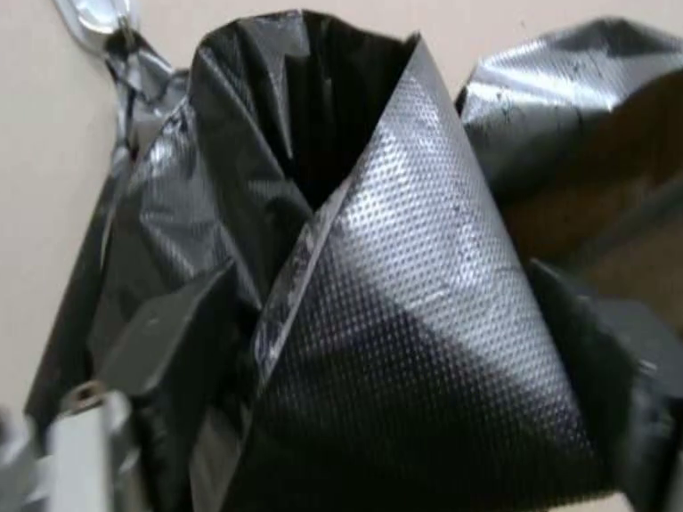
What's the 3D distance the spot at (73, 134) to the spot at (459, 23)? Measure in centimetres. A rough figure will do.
Just about 33 cm.

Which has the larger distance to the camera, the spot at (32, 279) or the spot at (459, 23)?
The spot at (459, 23), it's more distant.

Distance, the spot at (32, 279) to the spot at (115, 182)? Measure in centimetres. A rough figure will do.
Around 7 cm.

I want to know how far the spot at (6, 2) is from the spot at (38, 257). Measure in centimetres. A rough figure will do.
About 12 cm.

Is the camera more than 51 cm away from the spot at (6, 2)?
no

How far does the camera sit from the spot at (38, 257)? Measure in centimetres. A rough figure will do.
I'd say 26 cm.

